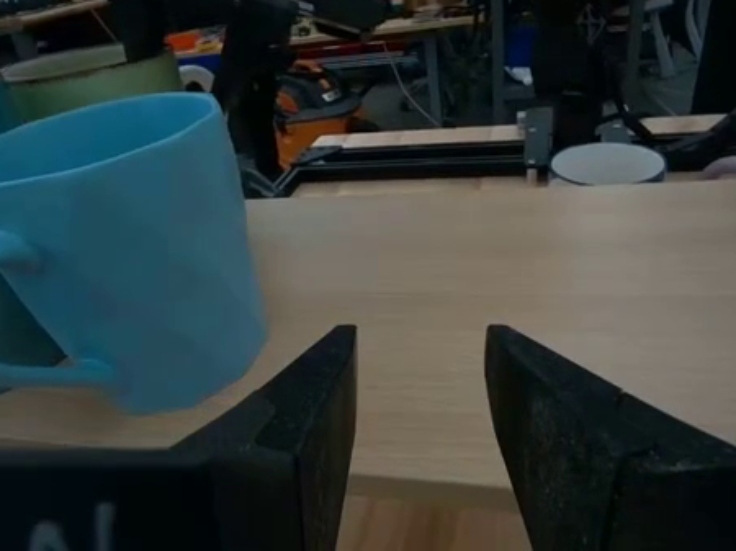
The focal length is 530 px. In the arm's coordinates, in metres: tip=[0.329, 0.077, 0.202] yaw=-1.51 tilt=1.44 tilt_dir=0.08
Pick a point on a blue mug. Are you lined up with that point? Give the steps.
Blue mug: pixel (100, 257)
Going straight down, the gripper lands at: (453, 534)
Error right in the picture ~ -0.091 m
Error up in the picture ~ 0.050 m
Picture right, in the arm's axes = (cos(yaw), sin(yaw)) = (cos(-1.51), sin(-1.51)) = (0.061, -0.998)
Picture up, in the arm's axes = (-sin(yaw), cos(yaw)) = (0.998, 0.061)
Move = error right * picture right + error up * picture up = -0.091 * (0.061, -0.998) + 0.050 * (0.998, 0.061) = (0.044, 0.094) m
Goal = tip + move = (0.329, 0.077) + (0.044, 0.094) = (0.373, 0.171) m
Length of the move = sqrt(0.044**2 + 0.094**2) = 0.104 m
Lined up (within 0.02 m)? 0.104 >= 0.02, so no
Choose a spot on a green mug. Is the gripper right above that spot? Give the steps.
Green mug: pixel (100, 69)
Going straight down, the gripper lands at: (453, 534)
Error right in the picture ~ -0.135 m
Error up in the picture ~ 0.173 m
Picture right, in the arm's axes = (cos(yaw), sin(yaw)) = (cos(-1.51), sin(-1.51)) = (0.061, -0.998)
Picture up, in the arm's axes = (-sin(yaw), cos(yaw)) = (0.998, 0.061)
Move = error right * picture right + error up * picture up = -0.135 * (0.061, -0.998) + 0.173 * (0.998, 0.061) = (0.164, 0.145) m
Goal = tip + move = (0.329, 0.077) + (0.164, 0.145) = (0.493, 0.222) m
Length of the move = sqrt(0.164**2 + 0.145**2) = 0.219 m
Lined up (within 0.02 m)? 0.219 >= 0.02, so no
